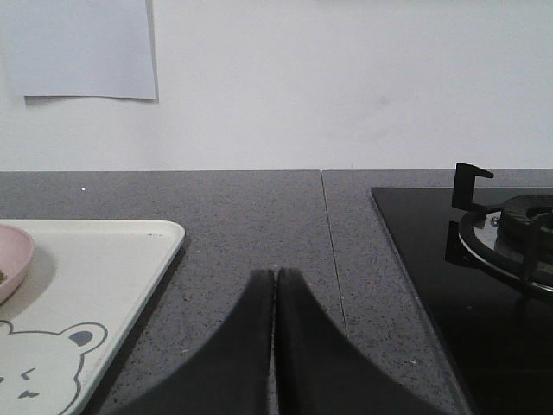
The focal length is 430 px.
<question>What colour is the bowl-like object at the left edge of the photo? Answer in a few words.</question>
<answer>Pale pink</answer>
<question>Which of point (519,68) and point (411,358) is the camera farther from?</question>
<answer>point (519,68)</answer>
<question>Point (529,387) vs point (68,235): is the first one nearer the camera? Answer yes or no.</question>
<answer>Yes</answer>
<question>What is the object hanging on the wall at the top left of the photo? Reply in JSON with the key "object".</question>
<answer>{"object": "sheet of paper"}</answer>
<question>From the camera, how far is the tray located at (113,260)? (Unit: metres)</question>
<answer>0.399</answer>
<question>I need to know if the black gas hob located at (484,251) is closer than 0.2 m to the camera. Answer yes or no.</question>
<answer>No</answer>
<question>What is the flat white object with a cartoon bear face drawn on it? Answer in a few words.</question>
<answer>A tray</answer>
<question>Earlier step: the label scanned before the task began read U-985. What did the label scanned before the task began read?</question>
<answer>The label read U-985.</answer>
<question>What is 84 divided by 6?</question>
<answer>84 divided by 6 is 14.</answer>
